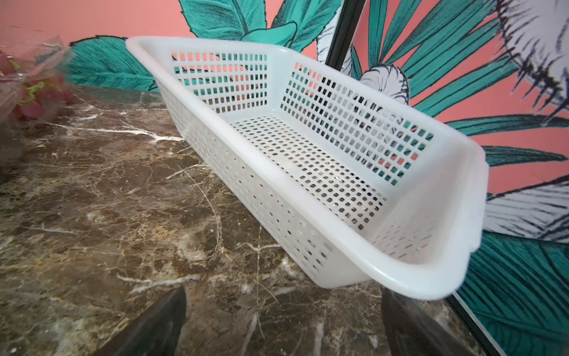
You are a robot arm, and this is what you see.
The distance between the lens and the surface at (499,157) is 22 centimetres.
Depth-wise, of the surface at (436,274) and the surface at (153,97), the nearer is the surface at (436,274).
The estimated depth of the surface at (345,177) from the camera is 31 centimetres.
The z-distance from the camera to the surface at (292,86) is 36 centimetres.
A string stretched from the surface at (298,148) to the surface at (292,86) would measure 11 centimetres.
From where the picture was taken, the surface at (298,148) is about 33 centimetres away.
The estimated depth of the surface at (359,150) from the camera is 31 centimetres.
